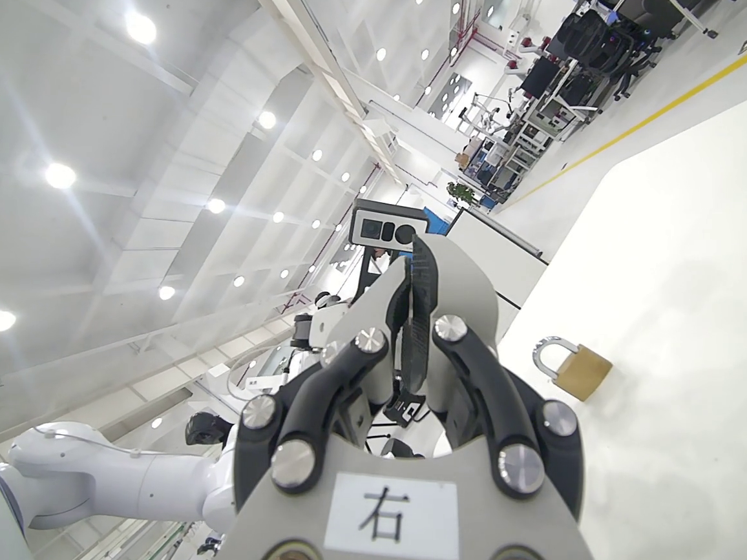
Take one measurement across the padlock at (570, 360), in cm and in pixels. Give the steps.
Physical size ≈ 4.2 cm
Endpoints: (555, 384), (581, 345)
Apparent size = sqrt((581 - 555)^2 + (384 - 345)^2) = 47 px
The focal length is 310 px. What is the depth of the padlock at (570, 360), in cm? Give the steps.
Depth = focal length * physical size / apparent size = 310 * 4.2 / 47 = 27.7 cm
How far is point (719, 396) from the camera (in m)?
0.170
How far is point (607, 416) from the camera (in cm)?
24.3
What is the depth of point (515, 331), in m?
0.513
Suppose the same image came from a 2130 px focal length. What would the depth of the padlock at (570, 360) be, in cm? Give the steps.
Depth = focal length * physical size / apparent size = 2130 * 4.2 / 47 = 190.3 cm
